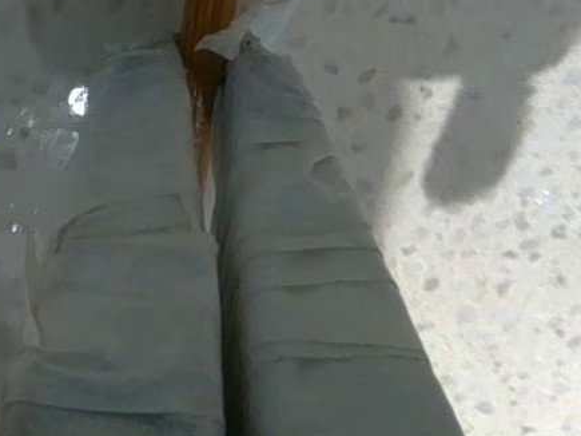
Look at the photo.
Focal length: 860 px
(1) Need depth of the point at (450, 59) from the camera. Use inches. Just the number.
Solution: 5.6
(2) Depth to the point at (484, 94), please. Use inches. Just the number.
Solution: 5.8
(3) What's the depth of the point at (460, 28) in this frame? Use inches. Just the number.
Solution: 5.4
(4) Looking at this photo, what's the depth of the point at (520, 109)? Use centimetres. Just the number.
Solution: 15.2
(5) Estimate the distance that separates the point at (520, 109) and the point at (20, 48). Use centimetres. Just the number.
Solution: 8.3
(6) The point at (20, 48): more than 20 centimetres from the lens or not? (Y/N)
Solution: N
